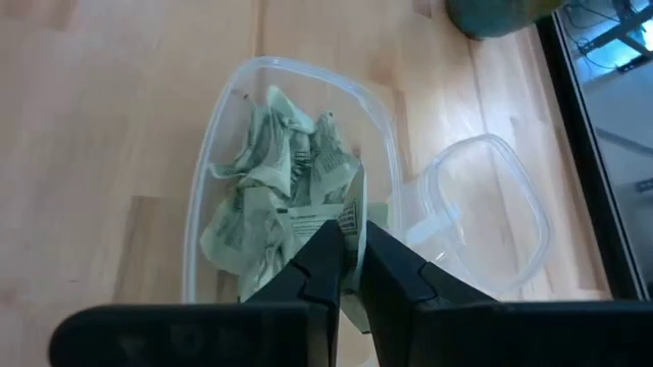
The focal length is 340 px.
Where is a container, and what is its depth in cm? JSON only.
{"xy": [476, 222], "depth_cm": 25.9}
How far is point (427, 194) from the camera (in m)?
0.243
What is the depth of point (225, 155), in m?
0.175
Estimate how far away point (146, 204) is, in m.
0.160
